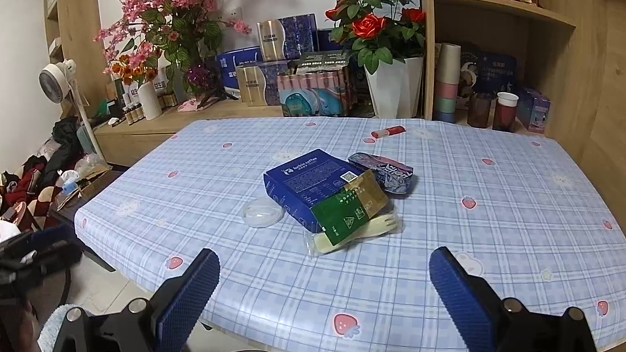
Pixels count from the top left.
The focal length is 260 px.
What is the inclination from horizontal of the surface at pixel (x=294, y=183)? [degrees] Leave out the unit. 4
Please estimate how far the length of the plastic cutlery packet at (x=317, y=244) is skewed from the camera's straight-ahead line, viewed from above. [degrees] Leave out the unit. 88
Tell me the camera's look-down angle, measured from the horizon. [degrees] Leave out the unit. 33
